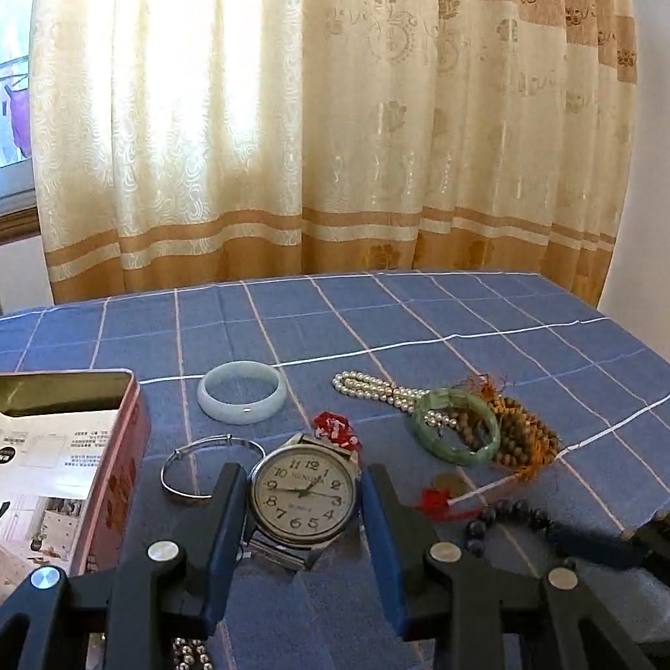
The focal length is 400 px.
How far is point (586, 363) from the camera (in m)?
0.389
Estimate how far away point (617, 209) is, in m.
1.109
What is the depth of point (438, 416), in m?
0.307
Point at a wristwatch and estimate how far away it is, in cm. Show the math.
Pixel: (302, 486)
Opposite edges: (250, 485), (349, 520)
Span in pixels = √((349 - 250)² + (520 - 485)²) = 105 px
Actual span ≈ 3.2 cm
Depth = focal length · actual span / span in pixels = 400 · 3.2 / 105 = 12.2 cm
